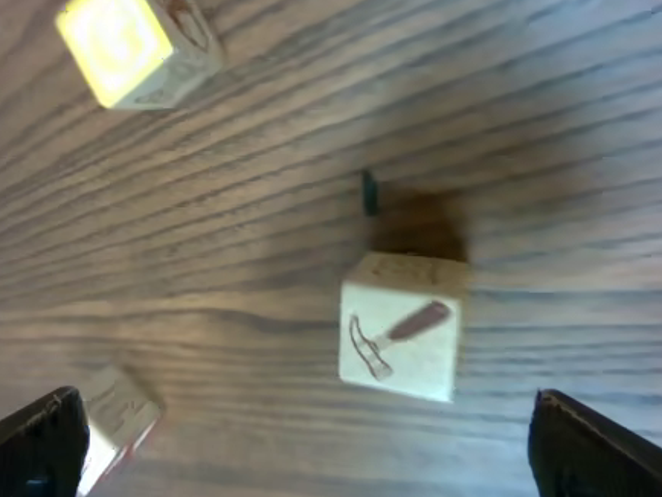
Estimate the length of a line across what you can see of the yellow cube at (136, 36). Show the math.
Real size ≈ 4.1 cm
Edge pixels: (80, 69), (196, 3)
Size in pixels = √((196 − 80)² + (69 − 3)²) = 133 px
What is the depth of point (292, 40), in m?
0.152
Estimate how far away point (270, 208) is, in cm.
16.6
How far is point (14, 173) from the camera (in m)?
0.207
